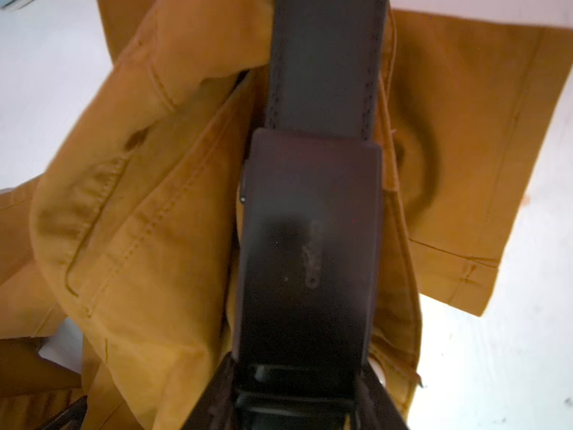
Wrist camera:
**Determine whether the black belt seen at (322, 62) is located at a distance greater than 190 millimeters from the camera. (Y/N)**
N

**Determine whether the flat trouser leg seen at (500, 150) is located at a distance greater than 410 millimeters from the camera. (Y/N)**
N

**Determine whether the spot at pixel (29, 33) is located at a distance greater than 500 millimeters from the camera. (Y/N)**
N

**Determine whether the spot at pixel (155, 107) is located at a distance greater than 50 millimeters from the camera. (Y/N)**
Y

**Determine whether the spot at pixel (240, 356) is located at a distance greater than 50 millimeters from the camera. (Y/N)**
Y

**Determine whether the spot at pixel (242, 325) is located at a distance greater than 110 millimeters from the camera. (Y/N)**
N

